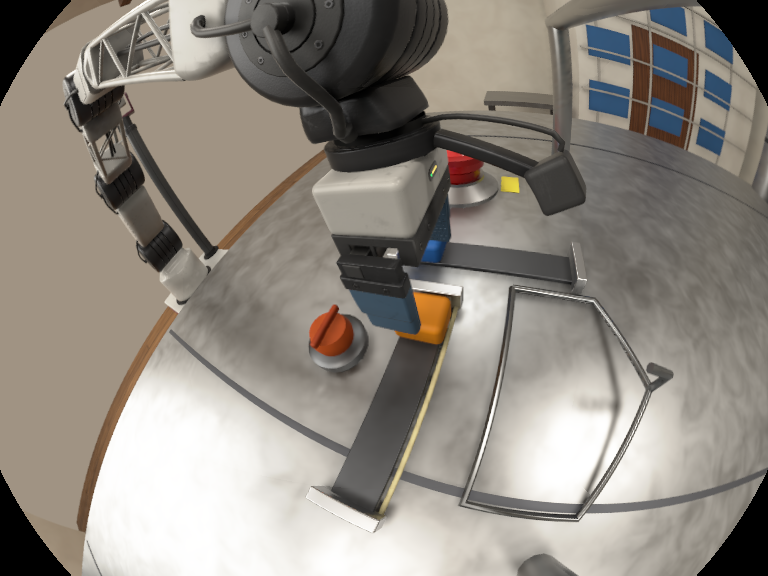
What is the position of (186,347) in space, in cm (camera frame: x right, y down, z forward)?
(-39.6, 11.9, 39.7)

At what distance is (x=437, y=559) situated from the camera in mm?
136

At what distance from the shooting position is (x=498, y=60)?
1.759m

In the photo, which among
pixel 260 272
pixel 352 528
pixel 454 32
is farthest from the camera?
pixel 454 32

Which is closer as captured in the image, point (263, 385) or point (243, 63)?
point (243, 63)

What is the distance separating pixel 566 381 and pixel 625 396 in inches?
3.29

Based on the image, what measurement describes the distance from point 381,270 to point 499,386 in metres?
0.188

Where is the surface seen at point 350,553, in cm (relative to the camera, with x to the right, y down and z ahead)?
(-3.3, 26.2, 15.3)

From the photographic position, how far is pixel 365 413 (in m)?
0.258

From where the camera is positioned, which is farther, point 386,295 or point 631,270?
point 631,270

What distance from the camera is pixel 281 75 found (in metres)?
0.075

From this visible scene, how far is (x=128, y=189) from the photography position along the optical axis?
1.393 ft

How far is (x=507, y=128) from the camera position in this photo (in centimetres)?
72.5

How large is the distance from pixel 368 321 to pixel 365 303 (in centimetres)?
17.4

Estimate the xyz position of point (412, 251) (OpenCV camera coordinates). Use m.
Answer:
(0.015, -0.019, 0.133)

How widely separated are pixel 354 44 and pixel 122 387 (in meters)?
3.351

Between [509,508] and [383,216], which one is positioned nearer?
[383,216]

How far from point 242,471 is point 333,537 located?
14.3cm

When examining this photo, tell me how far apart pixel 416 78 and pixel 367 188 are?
128.68 inches

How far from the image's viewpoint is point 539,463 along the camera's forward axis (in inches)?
6.82

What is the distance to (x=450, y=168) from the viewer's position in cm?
42.7

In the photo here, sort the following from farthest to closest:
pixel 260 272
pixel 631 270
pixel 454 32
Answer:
pixel 454 32
pixel 260 272
pixel 631 270

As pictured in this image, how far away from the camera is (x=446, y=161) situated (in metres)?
0.168
